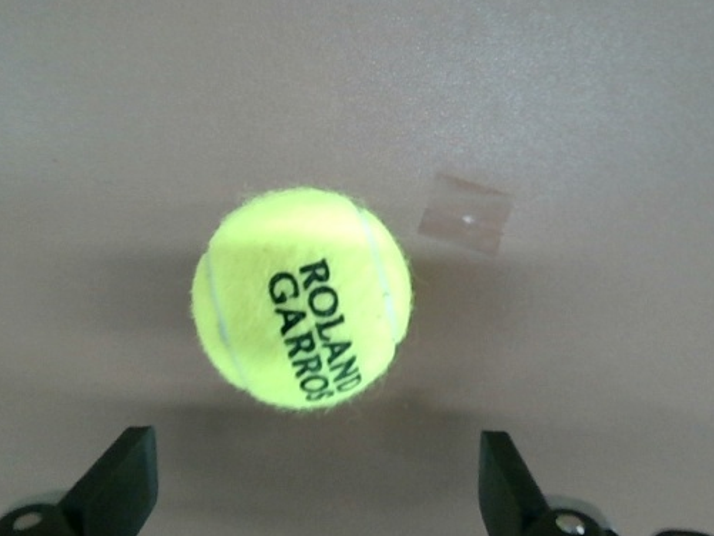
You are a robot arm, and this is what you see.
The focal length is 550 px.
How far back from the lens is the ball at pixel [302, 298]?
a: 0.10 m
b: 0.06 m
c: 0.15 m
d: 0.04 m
c
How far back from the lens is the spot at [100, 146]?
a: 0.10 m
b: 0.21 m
b
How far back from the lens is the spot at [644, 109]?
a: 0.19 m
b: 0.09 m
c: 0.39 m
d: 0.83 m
a
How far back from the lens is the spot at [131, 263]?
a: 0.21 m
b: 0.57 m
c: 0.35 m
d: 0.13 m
a
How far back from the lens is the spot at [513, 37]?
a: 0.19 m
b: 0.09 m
a
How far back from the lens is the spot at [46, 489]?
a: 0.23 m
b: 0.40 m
a
